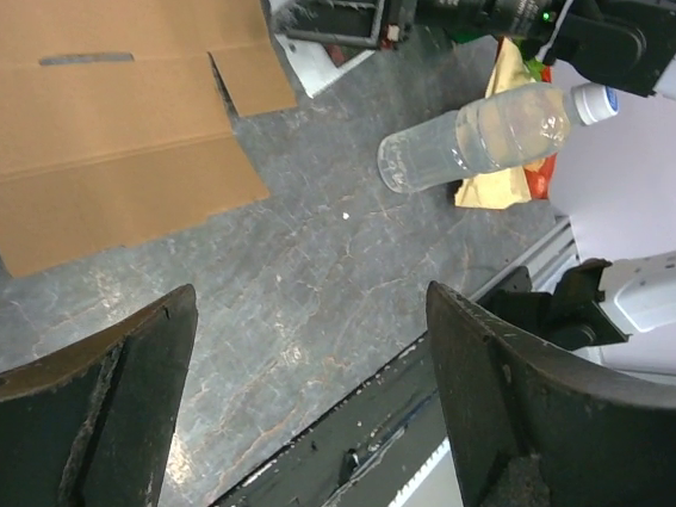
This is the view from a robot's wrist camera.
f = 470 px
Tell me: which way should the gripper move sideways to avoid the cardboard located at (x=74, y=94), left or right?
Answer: right
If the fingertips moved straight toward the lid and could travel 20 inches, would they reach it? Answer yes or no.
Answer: yes
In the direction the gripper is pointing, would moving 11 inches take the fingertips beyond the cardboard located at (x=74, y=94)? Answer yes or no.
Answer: yes
